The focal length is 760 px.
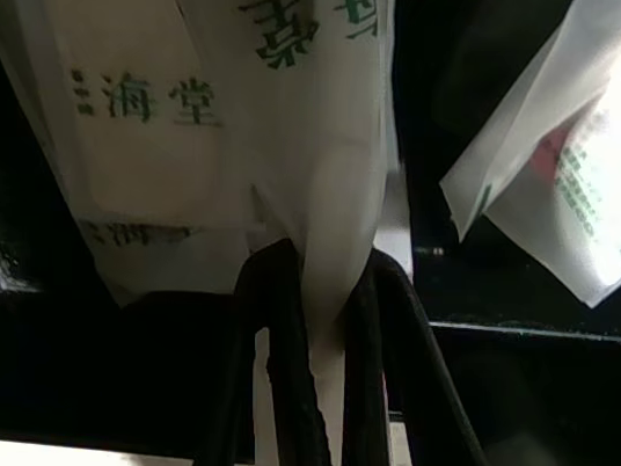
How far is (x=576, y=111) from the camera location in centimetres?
13.7

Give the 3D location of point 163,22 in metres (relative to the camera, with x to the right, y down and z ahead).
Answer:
(-0.023, -0.032, 0.118)

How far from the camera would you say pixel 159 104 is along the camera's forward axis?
0.128 m

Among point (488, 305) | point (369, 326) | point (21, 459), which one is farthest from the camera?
point (21, 459)

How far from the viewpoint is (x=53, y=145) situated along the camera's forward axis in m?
0.136

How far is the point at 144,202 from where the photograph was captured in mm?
143

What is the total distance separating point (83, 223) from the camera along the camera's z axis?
151mm

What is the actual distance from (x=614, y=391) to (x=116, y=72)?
13.7cm

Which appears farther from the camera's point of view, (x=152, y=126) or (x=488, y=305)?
(x=488, y=305)

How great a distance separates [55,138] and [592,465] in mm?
133

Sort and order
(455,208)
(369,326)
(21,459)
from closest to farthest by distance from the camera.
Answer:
(369,326), (455,208), (21,459)

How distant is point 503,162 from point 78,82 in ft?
0.242

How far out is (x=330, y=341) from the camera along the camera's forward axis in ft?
0.386

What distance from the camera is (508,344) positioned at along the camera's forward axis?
19.2 cm

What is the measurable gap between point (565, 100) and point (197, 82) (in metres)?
0.060

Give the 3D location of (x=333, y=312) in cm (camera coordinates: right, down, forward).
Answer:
(0.3, 1.2, 11.7)

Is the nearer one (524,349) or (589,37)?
(589,37)

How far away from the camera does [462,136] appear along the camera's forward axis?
161mm

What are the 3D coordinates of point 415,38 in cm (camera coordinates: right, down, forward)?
(2.0, -3.6, 14.7)

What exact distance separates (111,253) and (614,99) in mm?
99

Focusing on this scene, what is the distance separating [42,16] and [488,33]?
79mm

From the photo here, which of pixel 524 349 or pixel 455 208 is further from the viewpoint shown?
pixel 524 349

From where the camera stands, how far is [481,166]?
137 mm
